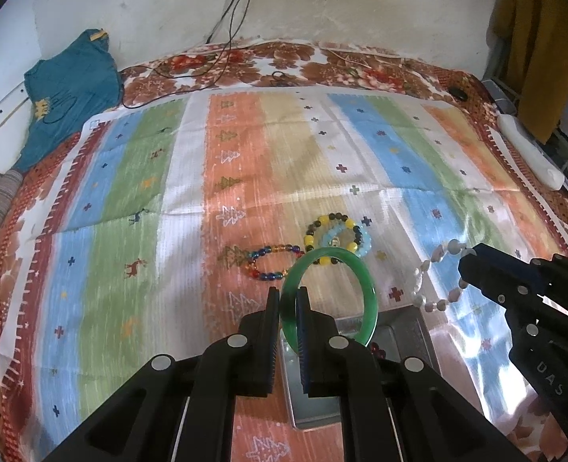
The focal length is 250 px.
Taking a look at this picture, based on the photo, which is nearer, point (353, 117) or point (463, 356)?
point (463, 356)

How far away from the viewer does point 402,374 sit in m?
0.059

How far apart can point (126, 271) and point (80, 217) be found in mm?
173

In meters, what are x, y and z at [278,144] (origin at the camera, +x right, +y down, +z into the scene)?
(-0.011, -0.162, 0.437)

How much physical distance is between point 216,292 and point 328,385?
228 mm

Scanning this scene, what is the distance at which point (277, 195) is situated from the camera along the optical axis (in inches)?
14.29

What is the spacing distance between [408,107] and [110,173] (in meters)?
0.804

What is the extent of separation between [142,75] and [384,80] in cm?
84.8

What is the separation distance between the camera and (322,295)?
0.914 feet

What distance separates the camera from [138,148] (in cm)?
42.4

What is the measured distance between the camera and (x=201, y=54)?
692 mm

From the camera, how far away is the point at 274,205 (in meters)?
0.353

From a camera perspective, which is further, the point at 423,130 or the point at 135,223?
the point at 423,130

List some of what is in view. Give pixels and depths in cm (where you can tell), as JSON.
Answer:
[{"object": "striped cloth", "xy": [124, 180], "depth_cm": 36.9}, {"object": "multicoloured bead bracelet", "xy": [271, 262]}, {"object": "yellow-and-dark bead bracelet", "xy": [330, 224]}, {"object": "green jade bangle", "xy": [364, 288]}, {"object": "metal tin", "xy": [406, 328], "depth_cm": 21.8}]

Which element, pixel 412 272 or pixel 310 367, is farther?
pixel 412 272

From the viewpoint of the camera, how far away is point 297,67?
672 mm

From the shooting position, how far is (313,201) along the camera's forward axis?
1.174ft

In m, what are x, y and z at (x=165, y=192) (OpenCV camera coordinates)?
(-0.188, -0.061, 0.352)
